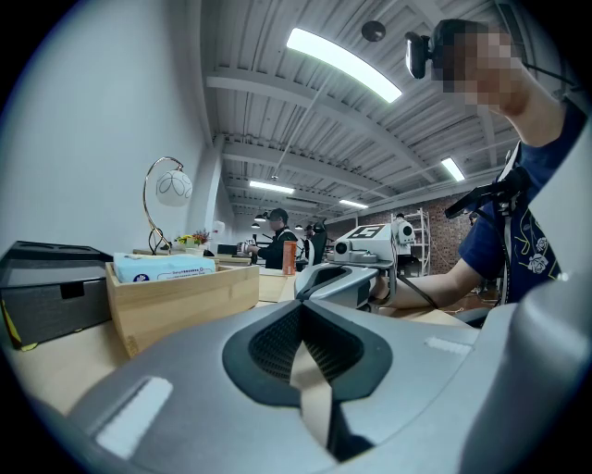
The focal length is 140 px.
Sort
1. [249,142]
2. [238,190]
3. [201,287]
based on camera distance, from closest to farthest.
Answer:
[201,287], [249,142], [238,190]

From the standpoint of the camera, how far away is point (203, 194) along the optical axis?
6.748 feet

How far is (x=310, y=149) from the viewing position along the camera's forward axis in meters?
2.75

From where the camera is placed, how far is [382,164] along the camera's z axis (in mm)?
2891

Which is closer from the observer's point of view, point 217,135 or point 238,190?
point 217,135

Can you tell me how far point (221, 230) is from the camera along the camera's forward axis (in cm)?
274.4

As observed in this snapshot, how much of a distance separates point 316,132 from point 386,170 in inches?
85.95

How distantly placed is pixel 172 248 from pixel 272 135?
8.319 feet

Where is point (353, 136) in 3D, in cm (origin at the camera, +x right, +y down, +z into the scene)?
(106.7, -188.8, 220.7)

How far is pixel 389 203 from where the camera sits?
425.2cm

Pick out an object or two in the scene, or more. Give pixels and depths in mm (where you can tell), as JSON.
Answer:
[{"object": "tissue pack", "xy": [163, 268]}, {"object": "container wall", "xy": [185, 302], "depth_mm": 119}]

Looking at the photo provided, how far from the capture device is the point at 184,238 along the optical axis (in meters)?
1.14

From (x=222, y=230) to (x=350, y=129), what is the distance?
3.17m

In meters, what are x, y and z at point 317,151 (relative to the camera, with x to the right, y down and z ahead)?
(0.449, -1.874, 2.785)

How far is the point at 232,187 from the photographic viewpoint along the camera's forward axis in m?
3.90

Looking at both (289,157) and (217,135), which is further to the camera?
(289,157)

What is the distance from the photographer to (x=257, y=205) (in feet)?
15.03

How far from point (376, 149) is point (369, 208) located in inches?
99.71
